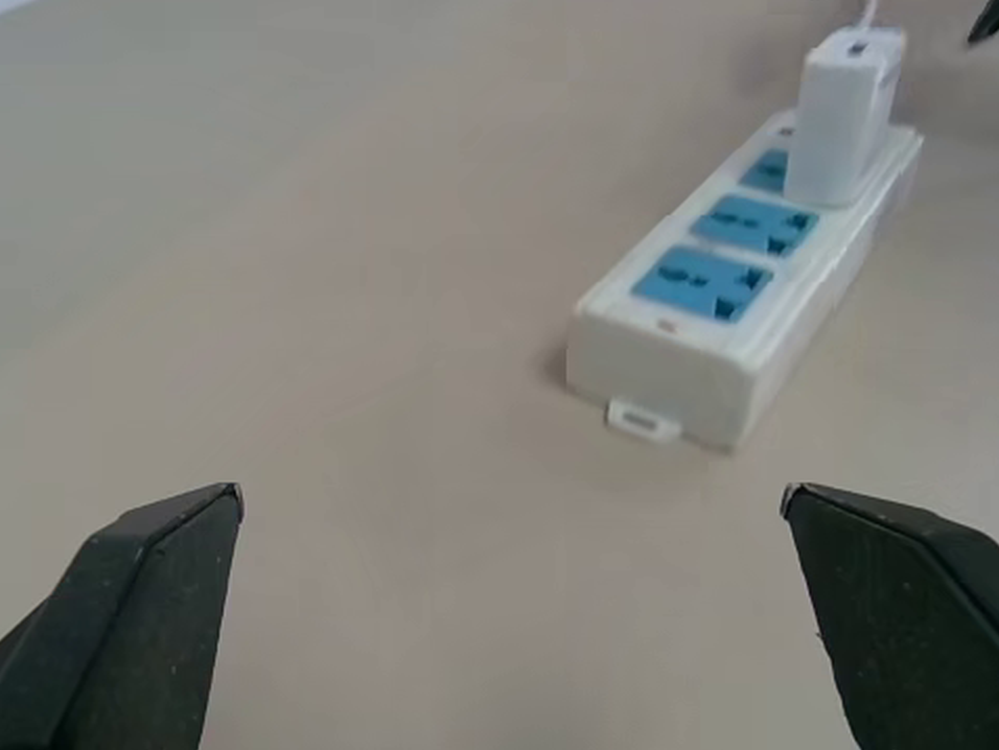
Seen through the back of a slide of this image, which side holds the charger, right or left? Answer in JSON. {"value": "left"}
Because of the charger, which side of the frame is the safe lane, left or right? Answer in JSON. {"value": "left"}
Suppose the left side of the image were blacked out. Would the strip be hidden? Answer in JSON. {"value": "no"}
